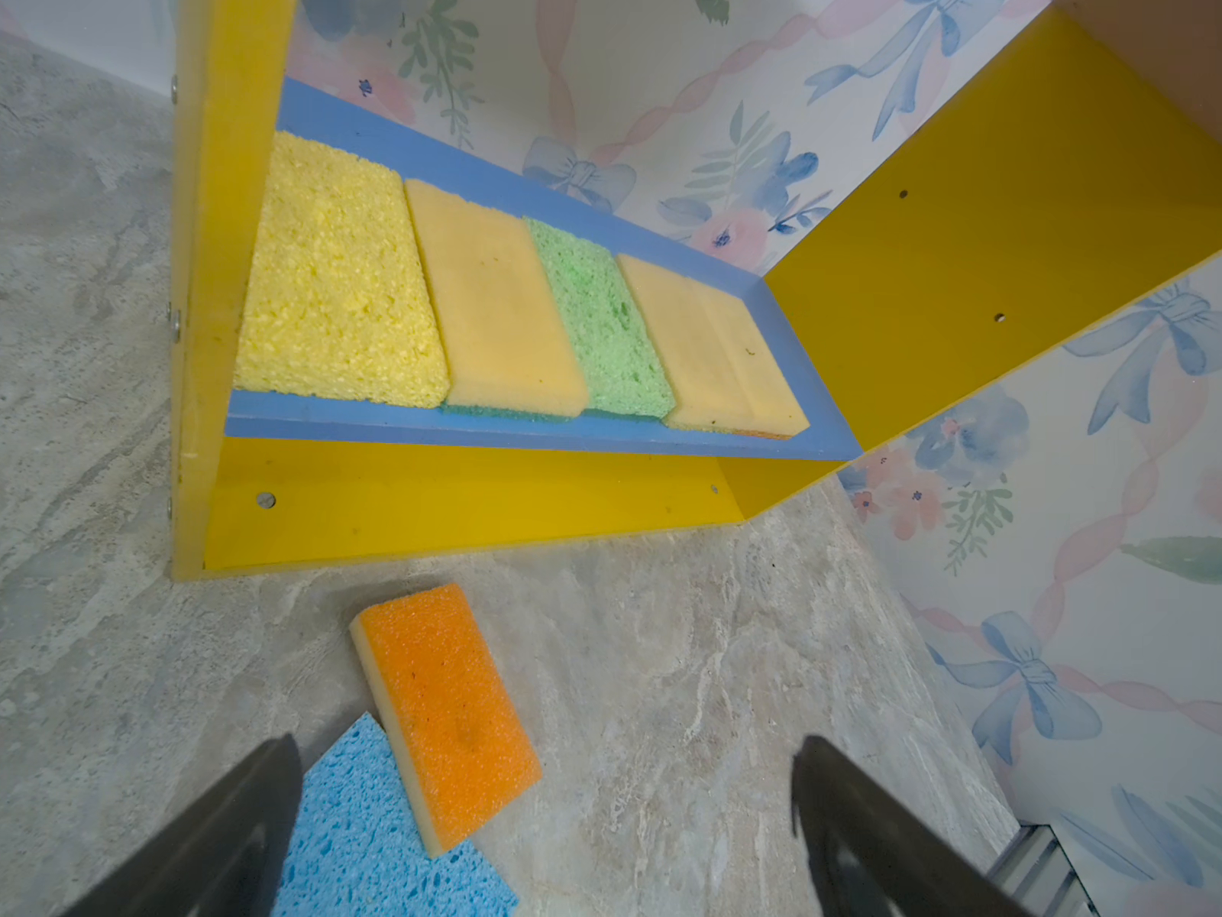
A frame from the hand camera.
Prompt: How far is the orange sponge at x=457, y=737 from me, looking through this camera? Round it. Write numbers in words.
Response: Twenty-seven centimetres

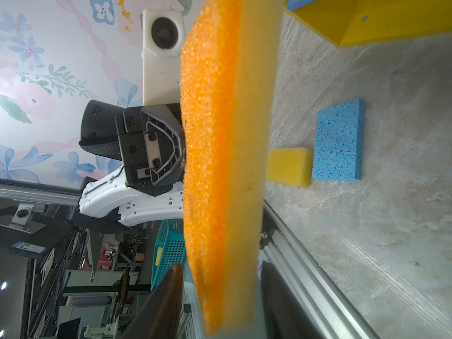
Prompt: How far is the blue sponge at x=340, y=119 from me, looking through this camera? Round it. Write numbers in words.
Response: Thirty-four centimetres

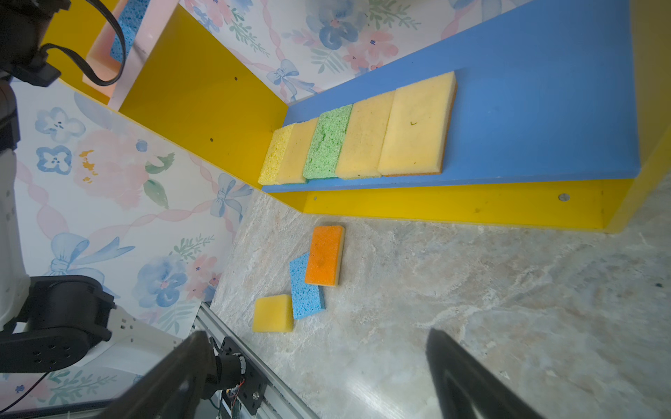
Prompt: How far is the blue sponge at x=306, y=294 from me, looking through this camera? Round it. Write numbers in words.
Response: Forty-nine centimetres

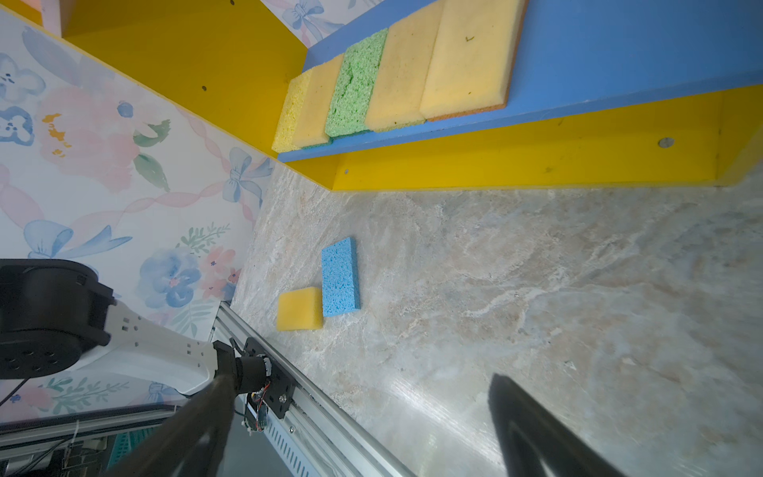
Prompt: How far is the blue sponge at x=337, y=255 from me, looking through this camera? Round it. Write numbers in words.
Response: Forty-nine centimetres

